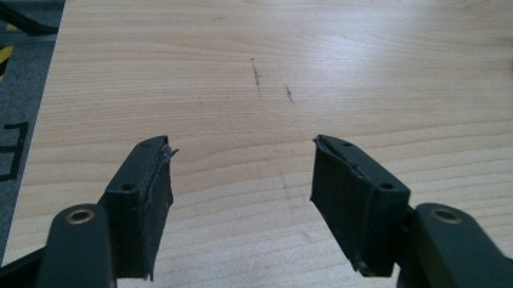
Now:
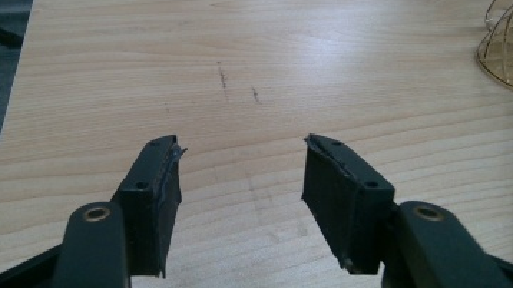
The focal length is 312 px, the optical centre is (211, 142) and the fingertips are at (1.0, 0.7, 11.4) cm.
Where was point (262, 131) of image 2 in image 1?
[296, 130]
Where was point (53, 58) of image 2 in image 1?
[88, 45]
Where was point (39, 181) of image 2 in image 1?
[74, 166]
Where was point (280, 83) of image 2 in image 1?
[313, 84]
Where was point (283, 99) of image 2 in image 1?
[316, 100]
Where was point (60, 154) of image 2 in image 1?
[95, 140]
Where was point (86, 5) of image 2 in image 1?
out of view
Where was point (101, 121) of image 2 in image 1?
[135, 110]
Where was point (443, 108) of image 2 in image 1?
[480, 118]
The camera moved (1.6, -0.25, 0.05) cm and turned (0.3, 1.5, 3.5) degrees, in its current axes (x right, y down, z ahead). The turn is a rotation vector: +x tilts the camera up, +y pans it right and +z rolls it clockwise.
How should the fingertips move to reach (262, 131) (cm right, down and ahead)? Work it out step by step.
In image 1: (296, 130)
Lens distortion: small
With the camera's turn undone = (296, 130) rotated by (-0.3, -1.5, -3.5) degrees = (286, 127)
Parallax in x = 286 - 262 = 24 px
Pixels from centre = 286 - 211 = 75 px
Depth = (focal length × move right - pixels from centre × move ahead) / parallax = (312 × 1.6 - 75 × 0.05) / 24 = (499.2 - 3.75) / 24 = 495.45 / 24 = 20.6 cm
Right of the camera = (x - centre x) × depth / focal length = (262 - 211) × 20.6 / 312 = 3.4 cm
Down from the camera = (y - centre y) × depth / focal length = (131 - 142) × 20.6 / 312 = -0.7 cm
Offset = (right, down, depth) - fingertips = (3.4, -0.7, 20.6) - (1.0, 0.7, 11.4) = (2.4, -1.4, 9.2) cm
Between the fingers? no
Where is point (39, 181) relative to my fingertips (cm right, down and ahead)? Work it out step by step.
In image 1: (74, 166)
Lens distortion: small
With the camera's turn undone = (74, 166) rotated by (-0.3, -1.5, -3.5) degrees = (66, 177)
Parallax in x = 66 - 39 = 27 px
Pixels from centre = 66 - 211 = -145 px
Depth = (focal length × move right - pixels from centre × move ahead) / parallax = (312 × 1.6 - (-145) × 0.05) / 27 = (499.2 - (-7.25)) / 27 = 506.45 / 27 = 18.8 cm
Right of the camera = (x - centre x) × depth / focal length = (39 - 211) × 18.8 / 312 = -10.4 cm
Down from the camera = (y - centre y) × depth / focal length = (181 - 142) × 18.8 / 312 = 2.4 cm
Offset = (right, down, depth) - fingertips = (-10.4, 2.4, 18.8) - (1.0, 0.7, 11.4) = (-11.4, 1.7, 7.4) cm
Between the fingers? no
